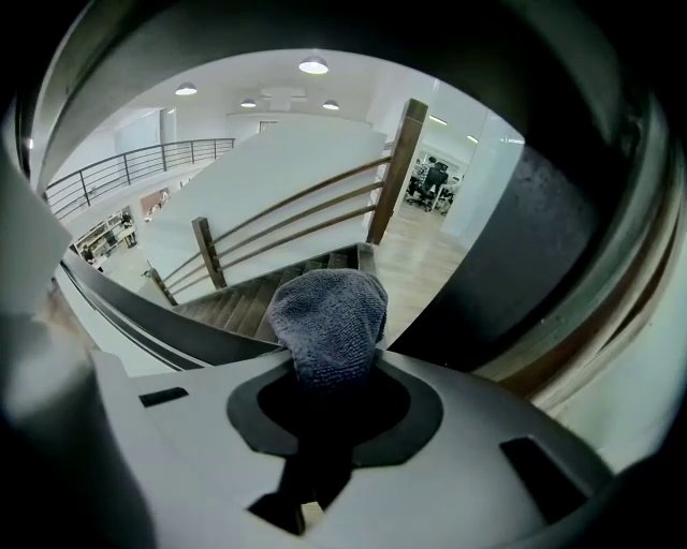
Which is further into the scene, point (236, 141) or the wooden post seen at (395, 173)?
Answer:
point (236, 141)
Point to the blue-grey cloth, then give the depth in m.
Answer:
(331, 312), 0.09 m
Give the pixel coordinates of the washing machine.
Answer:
I don't see a washing machine.
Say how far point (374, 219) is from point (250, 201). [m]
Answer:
1.23 m
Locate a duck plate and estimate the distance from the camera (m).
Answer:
I can't tell, because I don't see any duck plate.
